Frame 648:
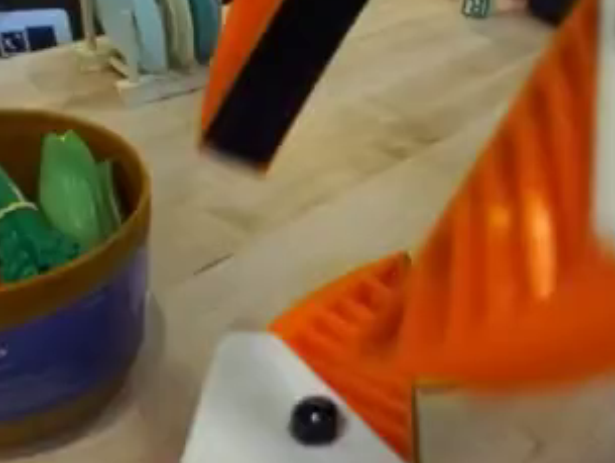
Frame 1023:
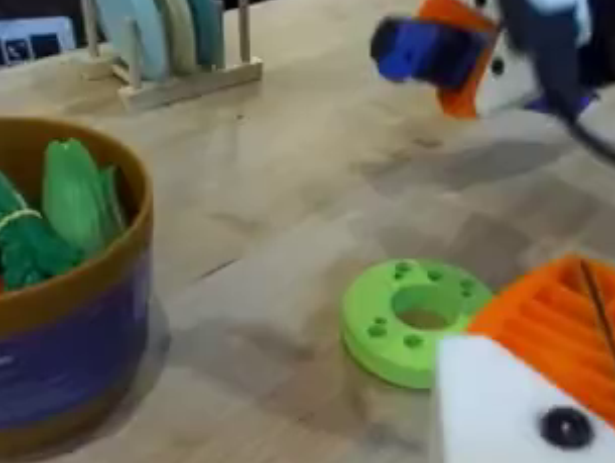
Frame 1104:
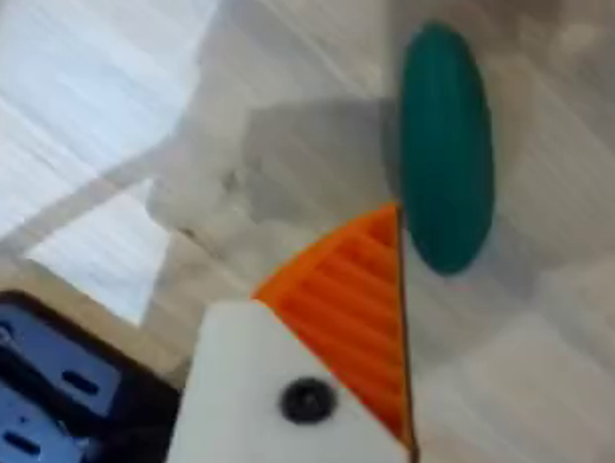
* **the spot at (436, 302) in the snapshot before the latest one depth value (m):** 0.410
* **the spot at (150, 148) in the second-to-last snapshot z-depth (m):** 0.558
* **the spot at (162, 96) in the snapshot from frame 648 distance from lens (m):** 0.610
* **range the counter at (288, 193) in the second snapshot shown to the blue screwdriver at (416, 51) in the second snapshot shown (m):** 0.136
